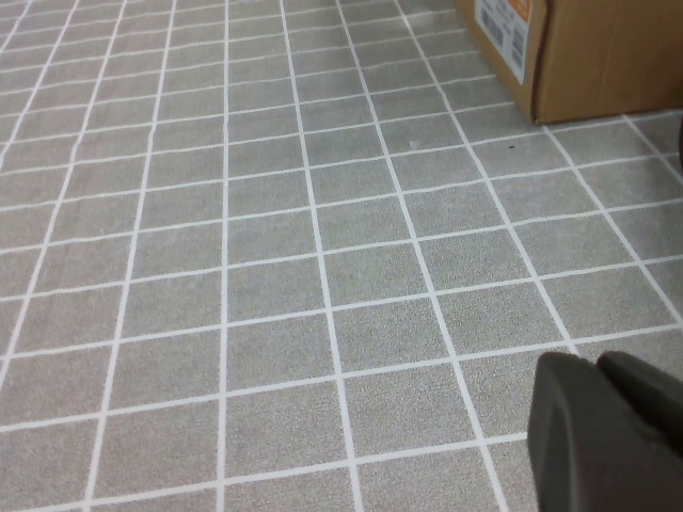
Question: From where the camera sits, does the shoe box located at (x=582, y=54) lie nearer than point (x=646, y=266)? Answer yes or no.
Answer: No

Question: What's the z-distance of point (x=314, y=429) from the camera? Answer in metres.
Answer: I'd estimate 0.250 m.

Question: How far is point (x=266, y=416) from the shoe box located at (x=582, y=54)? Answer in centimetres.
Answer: Estimated: 26.0 cm.

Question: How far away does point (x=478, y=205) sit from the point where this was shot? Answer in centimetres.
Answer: The depth is 34.2 cm.

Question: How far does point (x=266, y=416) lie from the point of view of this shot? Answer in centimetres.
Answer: Maybe 25.6 cm.

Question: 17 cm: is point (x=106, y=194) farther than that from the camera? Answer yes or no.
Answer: Yes

